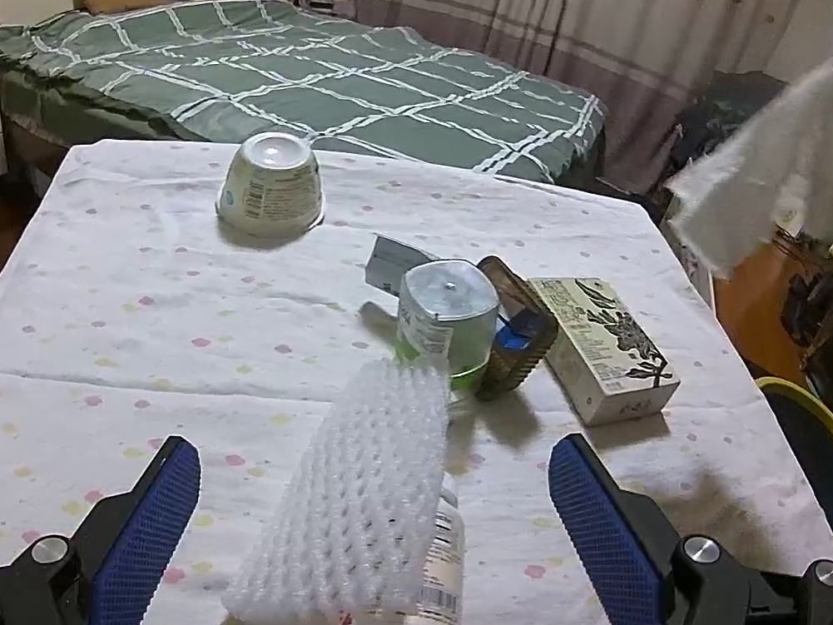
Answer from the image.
Q1. Which one is closer to the lens, the white bowl at pixel 273,183 or the white tissue at pixel 772,171, in this image? Tell me briefly.
A1. The nearer one is the white tissue.

Q2. Looking at the white bowl at pixel 273,183, how wide is it? No need to be exact. Tell me briefly.
A2. Probably around 8 cm.

